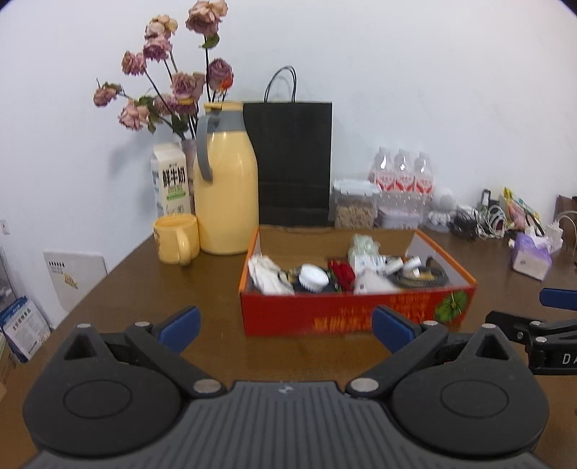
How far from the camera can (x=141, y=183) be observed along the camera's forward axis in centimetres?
76.9

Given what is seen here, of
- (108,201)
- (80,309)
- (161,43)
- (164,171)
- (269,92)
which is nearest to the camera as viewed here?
(80,309)

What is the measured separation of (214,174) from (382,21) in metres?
0.671

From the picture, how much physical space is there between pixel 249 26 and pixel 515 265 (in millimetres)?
951

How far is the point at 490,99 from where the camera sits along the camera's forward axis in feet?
2.022

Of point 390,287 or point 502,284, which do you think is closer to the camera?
point 390,287

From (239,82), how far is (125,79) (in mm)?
392

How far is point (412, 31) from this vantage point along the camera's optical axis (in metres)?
0.561

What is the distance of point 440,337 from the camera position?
0.258 ft

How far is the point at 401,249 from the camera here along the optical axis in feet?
1.756

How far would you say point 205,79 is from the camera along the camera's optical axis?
19.57 inches

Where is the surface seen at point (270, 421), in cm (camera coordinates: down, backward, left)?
(3.7, -4.7, 0.3)

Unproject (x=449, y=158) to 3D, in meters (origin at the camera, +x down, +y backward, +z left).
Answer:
(-0.260, -0.712, -0.515)

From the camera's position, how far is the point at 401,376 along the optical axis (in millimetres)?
61

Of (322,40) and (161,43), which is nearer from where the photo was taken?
(161,43)

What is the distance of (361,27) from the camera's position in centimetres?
57.2

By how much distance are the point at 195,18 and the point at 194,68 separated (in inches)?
13.15
